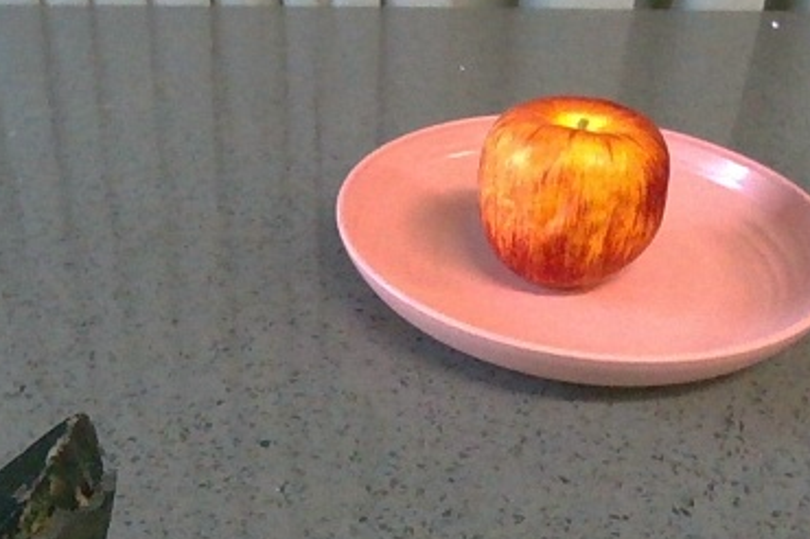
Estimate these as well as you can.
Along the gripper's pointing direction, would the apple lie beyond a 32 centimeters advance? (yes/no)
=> no
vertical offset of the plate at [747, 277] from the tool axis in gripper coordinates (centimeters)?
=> down 11 centimeters
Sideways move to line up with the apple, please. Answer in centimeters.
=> right 6 centimeters
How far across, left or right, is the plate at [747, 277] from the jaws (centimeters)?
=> right 14 centimeters
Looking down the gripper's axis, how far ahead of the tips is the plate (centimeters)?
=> ~21 centimeters
